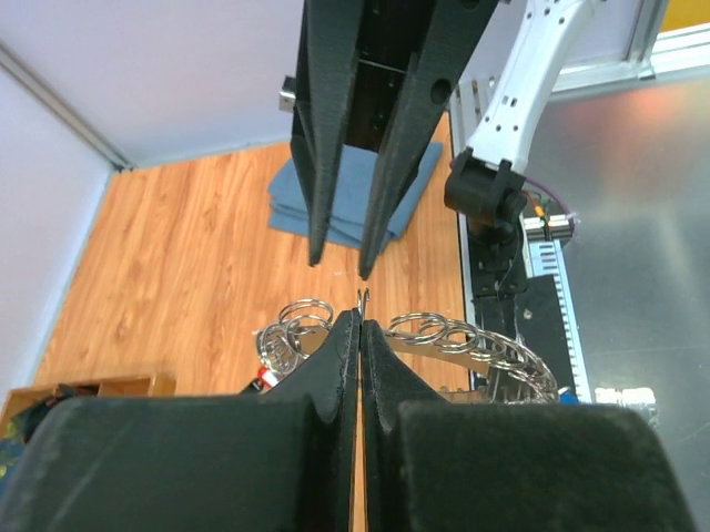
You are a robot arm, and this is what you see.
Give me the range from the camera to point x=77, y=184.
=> 864 millimetres
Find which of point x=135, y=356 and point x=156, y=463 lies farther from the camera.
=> point x=135, y=356
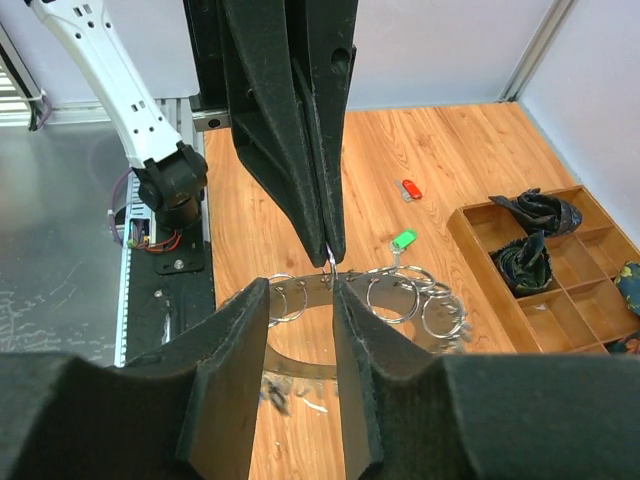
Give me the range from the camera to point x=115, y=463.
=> 43 millimetres
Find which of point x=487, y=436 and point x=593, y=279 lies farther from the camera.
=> point x=593, y=279
